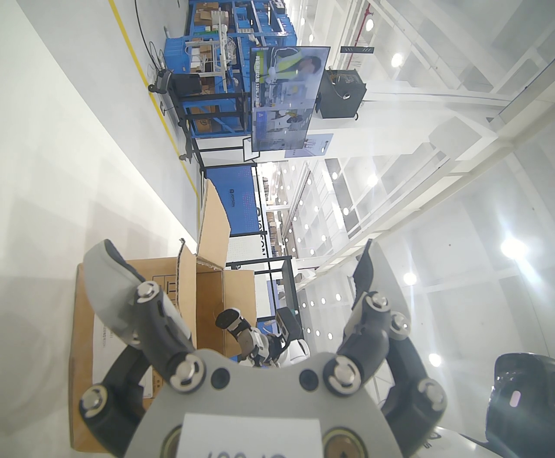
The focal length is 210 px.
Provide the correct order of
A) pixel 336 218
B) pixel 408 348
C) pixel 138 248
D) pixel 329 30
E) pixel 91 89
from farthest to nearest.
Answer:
pixel 336 218 > pixel 329 30 > pixel 91 89 > pixel 138 248 > pixel 408 348

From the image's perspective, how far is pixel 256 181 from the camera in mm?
3868

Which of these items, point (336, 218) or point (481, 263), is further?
point (336, 218)

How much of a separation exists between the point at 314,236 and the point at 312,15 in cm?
507.0

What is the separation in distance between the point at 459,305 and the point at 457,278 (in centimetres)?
56.5

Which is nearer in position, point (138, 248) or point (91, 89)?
point (138, 248)

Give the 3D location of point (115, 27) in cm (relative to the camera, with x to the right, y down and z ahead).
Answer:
(-114.0, -156.9, 141.9)

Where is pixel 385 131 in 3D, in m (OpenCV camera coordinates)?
(2.000, -1.678, 3.360)

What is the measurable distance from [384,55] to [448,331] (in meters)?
5.56

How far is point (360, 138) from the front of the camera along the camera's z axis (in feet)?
11.29

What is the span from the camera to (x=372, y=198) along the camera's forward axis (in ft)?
16.01

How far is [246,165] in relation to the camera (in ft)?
12.69

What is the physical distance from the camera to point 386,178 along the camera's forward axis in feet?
14.79

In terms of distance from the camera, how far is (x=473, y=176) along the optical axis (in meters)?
3.95

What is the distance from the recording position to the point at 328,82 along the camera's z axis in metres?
2.74

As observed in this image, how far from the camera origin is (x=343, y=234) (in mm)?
5693

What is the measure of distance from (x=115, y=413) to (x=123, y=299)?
3.7 centimetres

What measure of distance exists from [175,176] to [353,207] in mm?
4411

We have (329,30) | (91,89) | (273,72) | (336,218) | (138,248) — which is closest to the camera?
(138,248)

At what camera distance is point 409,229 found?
466.8 cm

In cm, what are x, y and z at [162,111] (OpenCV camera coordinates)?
(-114.8, -135.4, 225.4)

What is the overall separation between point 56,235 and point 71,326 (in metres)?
0.10

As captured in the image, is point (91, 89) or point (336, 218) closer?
point (91, 89)
